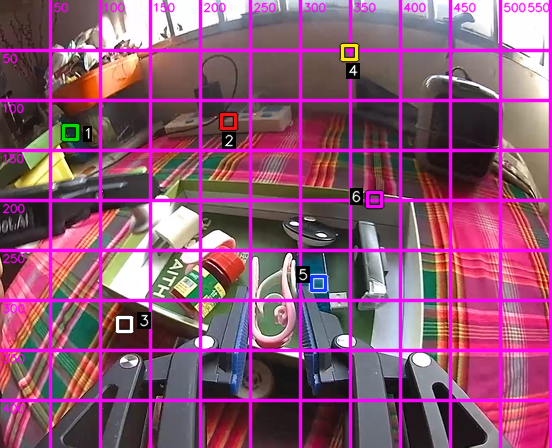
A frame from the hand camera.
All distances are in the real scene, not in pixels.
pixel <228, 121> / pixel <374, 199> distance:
0.321 m.
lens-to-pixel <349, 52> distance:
0.368 m.
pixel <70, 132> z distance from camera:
0.430 m.
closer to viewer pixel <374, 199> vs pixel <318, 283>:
Pixel <318, 283>.
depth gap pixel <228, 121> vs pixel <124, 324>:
0.247 m.
